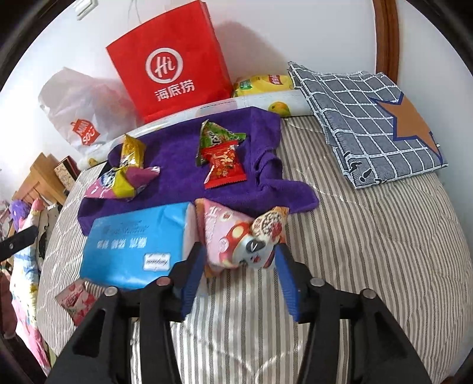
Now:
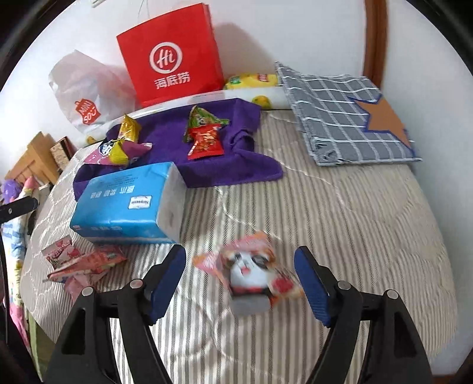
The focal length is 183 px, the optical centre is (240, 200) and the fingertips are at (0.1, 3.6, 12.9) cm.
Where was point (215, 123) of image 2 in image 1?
[231, 139]
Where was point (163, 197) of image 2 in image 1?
[185, 254]
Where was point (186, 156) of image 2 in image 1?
[202, 185]
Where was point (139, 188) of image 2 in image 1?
[153, 242]
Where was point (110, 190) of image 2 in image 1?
[118, 240]
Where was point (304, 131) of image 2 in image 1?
[334, 146]
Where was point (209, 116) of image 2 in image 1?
[223, 131]
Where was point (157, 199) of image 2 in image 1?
[177, 257]
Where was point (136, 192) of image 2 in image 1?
[149, 247]
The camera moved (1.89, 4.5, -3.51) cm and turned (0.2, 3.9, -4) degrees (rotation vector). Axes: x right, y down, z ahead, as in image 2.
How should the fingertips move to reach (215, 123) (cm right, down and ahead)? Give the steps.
Same point in image 1: (231, 139)
Lens distortion: too large to triangulate
Estimated depth ≈ 30.9 cm
Right of the camera ≈ -4.5 cm
Down from the camera ≈ -14.1 cm
From the fingertips = (right, down, depth) − fingertips = (-4.5, -14.1, 30.9) − (0.1, 3.6, 12.9) = (-4.6, -17.7, 18.0) cm
Between the fingers? no
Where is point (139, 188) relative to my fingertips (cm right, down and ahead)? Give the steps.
Same point in image 1: (153, 242)
Lens distortion: too large to triangulate
Estimated depth ≈ 17.6 cm
Right of the camera ≈ -10.9 cm
Down from the camera ≈ -1.3 cm
From the fingertips = (right, down, depth) − fingertips = (-10.9, -1.3, 17.6) − (0.1, 3.6, 12.9) = (-11.0, -4.9, 4.7) cm
Between the fingers? no
